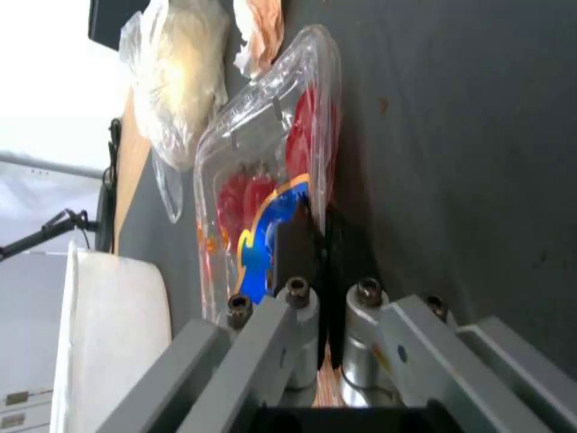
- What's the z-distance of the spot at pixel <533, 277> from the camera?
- about 8.0cm
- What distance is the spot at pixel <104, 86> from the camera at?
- about 68.9cm
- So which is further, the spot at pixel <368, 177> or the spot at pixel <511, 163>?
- the spot at pixel <368, 177>
